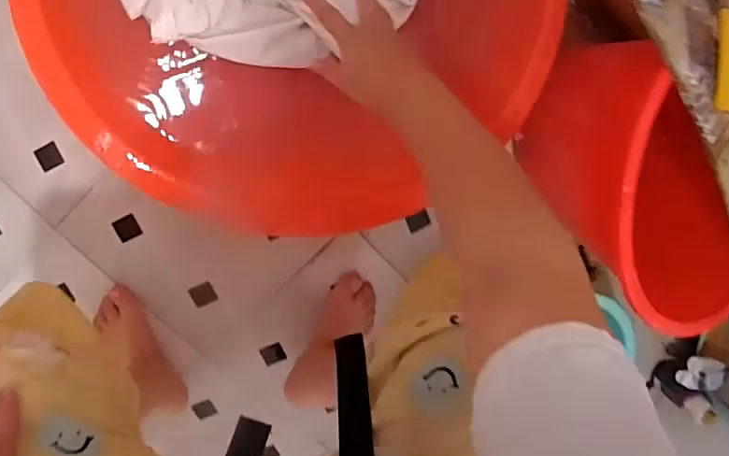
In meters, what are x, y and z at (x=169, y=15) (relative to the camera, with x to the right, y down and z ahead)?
(-0.216, -0.243, 0.596)

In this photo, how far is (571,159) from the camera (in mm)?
679

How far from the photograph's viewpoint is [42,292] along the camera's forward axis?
559 millimetres

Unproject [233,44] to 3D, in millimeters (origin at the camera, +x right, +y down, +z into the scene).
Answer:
(-146, -209, 619)

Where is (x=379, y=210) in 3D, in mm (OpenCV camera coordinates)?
(20, -23, 794)

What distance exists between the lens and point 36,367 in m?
0.427

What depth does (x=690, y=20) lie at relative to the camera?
482mm

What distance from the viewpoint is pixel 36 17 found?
0.518 m

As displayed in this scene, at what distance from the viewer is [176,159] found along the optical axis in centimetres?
68.9

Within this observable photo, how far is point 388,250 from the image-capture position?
3.014 ft

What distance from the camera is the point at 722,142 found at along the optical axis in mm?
547

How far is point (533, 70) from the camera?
67.6cm
